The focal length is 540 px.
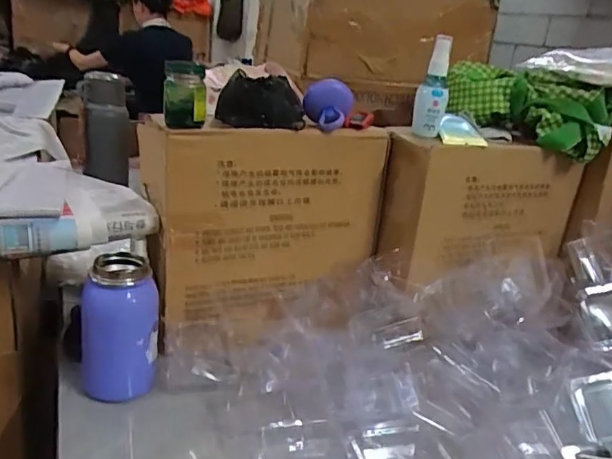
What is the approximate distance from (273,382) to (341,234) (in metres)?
0.213

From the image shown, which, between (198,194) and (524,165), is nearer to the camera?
(198,194)

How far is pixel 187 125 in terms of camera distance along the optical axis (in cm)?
57.4

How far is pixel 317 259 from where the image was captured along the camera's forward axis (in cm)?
70.5

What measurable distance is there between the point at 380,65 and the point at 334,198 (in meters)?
0.324

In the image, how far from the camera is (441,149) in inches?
25.40

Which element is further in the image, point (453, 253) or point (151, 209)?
point (453, 253)

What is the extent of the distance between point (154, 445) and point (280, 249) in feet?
0.888

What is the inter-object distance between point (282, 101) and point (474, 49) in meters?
0.503

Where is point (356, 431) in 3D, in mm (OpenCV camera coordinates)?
(50, 202, 539)

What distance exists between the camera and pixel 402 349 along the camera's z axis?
1.993ft

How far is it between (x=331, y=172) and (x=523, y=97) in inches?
11.29

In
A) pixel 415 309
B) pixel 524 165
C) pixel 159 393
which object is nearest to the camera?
pixel 159 393

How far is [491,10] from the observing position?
0.900 meters

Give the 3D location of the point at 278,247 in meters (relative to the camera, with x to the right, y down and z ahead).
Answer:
(-0.035, 0.022, 0.677)

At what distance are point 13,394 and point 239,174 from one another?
398 millimetres

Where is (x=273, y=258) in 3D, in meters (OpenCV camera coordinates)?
(-0.040, 0.036, 0.680)

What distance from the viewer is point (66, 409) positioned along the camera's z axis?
1.775ft

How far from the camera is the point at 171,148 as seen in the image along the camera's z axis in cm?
57.6

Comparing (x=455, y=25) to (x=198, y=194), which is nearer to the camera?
(x=198, y=194)

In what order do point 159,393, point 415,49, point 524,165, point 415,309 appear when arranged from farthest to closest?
point 415,49 > point 524,165 > point 415,309 > point 159,393

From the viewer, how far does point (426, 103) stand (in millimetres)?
674

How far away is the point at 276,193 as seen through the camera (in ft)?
2.127
